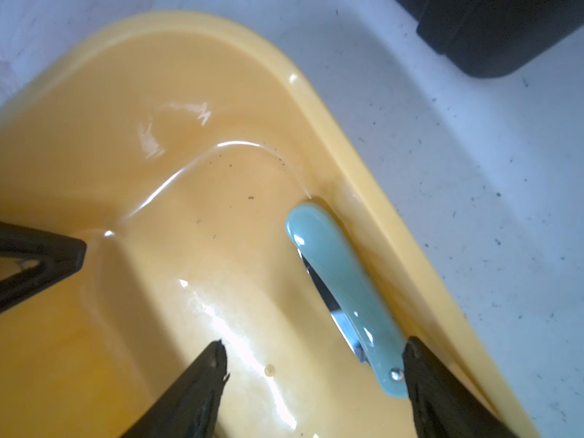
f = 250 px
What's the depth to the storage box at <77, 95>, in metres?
About 0.080 metres.
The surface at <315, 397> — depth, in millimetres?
About 126 millimetres.
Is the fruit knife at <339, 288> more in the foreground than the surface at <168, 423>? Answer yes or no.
No.
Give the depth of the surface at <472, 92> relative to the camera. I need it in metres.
About 0.112 metres.
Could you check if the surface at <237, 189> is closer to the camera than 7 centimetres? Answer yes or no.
No.
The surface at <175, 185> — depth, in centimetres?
About 13.8 centimetres.
